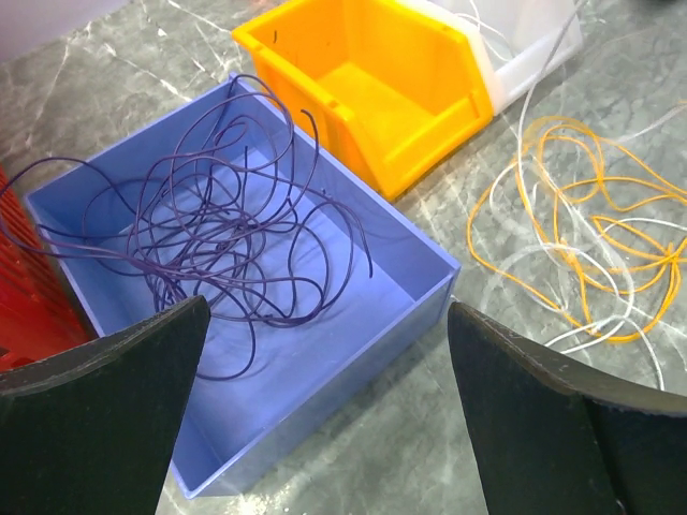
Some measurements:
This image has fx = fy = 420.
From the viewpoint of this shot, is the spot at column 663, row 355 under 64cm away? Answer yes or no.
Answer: yes
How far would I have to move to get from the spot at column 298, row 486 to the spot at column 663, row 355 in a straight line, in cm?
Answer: 23.8cm
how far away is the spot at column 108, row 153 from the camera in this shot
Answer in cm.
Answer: 28.7cm
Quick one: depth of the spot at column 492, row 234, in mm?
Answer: 312mm
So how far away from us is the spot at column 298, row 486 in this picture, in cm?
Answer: 24.1cm
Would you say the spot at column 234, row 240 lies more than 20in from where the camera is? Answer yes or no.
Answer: no
